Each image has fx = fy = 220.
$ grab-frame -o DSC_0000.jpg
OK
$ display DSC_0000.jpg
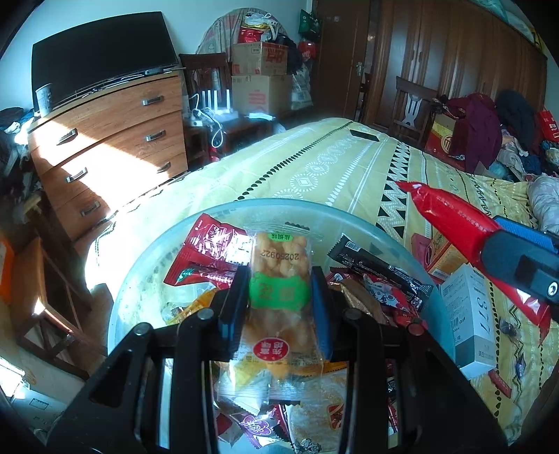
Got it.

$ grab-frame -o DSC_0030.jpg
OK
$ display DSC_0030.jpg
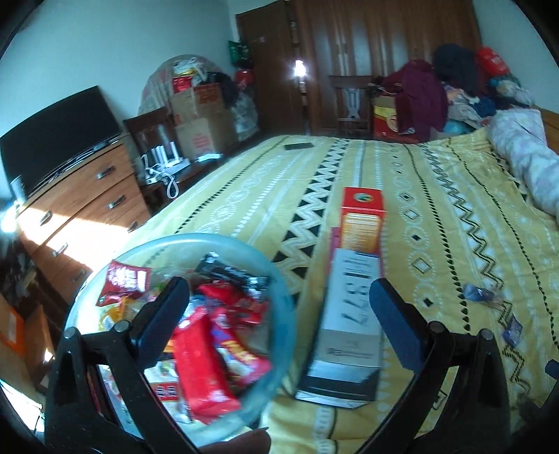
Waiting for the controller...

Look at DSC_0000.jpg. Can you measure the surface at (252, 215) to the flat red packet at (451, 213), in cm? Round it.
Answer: 23 cm.
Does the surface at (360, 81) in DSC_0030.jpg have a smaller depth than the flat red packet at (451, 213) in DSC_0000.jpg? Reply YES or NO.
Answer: NO.
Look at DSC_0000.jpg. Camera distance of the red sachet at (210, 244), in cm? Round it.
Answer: 22 cm.
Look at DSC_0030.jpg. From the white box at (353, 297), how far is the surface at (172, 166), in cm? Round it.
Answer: 149 cm.
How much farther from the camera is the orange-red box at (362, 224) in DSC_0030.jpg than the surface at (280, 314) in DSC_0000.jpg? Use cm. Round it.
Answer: 24 cm.
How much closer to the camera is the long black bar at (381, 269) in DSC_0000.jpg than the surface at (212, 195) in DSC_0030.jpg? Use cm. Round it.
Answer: 50 cm.
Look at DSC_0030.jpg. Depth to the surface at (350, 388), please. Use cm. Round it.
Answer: 17 cm.
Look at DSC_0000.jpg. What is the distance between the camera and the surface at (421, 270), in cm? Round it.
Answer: 22 cm.
